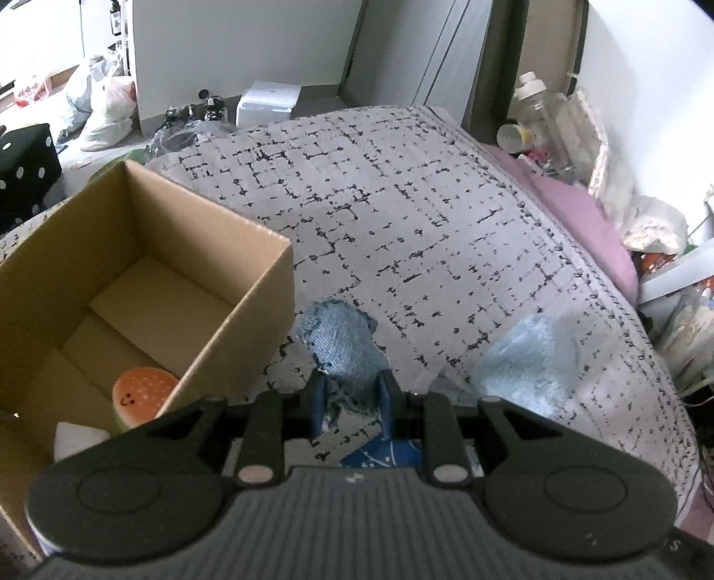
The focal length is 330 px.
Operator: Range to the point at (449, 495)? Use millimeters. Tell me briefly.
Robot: The estimated depth of the point at (449, 495) from the camera is 52 mm.
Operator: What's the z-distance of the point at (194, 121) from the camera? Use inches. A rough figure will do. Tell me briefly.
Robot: The camera is separated from the point at (194, 121) by 34 in.
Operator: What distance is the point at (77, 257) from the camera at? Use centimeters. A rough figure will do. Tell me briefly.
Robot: From the viewpoint of this photo, the point at (77, 257) is 17 cm away.
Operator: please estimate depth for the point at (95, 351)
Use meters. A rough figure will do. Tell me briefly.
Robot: Measured from the camera, the point at (95, 351) is 0.18 m away.
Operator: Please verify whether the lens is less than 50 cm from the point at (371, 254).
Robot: Yes.
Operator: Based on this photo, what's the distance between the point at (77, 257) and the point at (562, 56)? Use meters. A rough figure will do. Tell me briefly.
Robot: The distance separating the point at (77, 257) and the point at (562, 56) is roughly 0.95 m.
